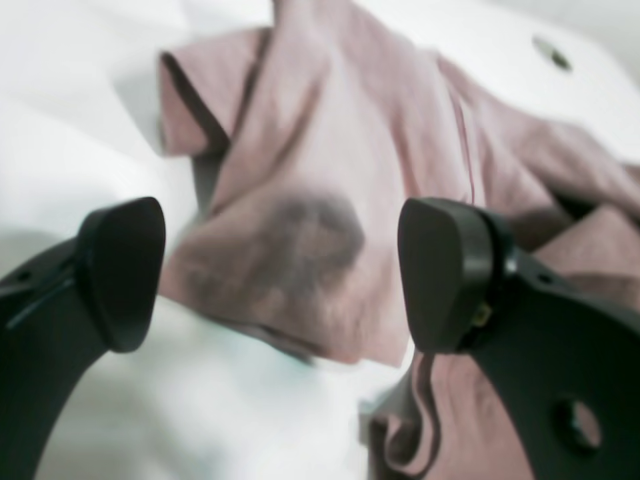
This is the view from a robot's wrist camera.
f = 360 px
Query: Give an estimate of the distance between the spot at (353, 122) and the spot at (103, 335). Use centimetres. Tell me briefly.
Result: About 11.5 cm apart.
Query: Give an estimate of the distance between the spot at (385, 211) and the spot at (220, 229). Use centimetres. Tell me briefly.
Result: About 6.4 cm apart.
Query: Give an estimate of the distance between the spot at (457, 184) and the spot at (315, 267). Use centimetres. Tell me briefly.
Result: About 7.2 cm apart.
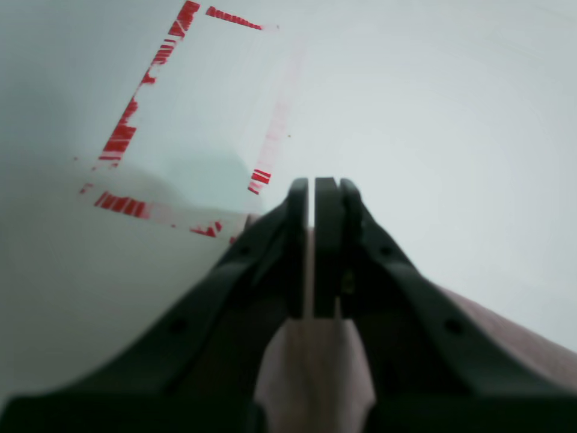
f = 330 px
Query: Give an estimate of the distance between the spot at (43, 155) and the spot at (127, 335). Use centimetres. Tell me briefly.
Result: About 9.9 cm apart.
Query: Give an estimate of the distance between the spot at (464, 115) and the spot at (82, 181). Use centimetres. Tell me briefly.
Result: About 22.7 cm apart.
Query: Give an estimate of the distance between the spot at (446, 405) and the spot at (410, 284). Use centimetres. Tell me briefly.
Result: About 3.4 cm apart.
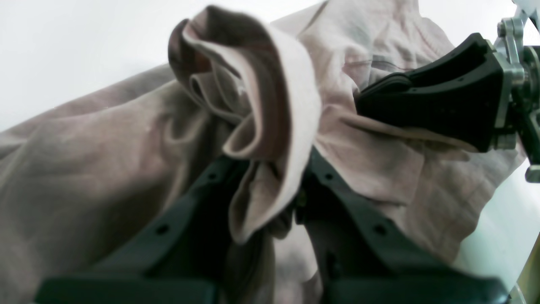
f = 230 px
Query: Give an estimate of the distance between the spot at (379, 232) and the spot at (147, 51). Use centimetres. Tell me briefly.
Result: About 17.8 cm apart.
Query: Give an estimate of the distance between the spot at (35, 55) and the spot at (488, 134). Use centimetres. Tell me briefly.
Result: About 29.7 cm apart.
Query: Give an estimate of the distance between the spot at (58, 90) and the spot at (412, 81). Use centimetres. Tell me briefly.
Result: About 23.8 cm apart.
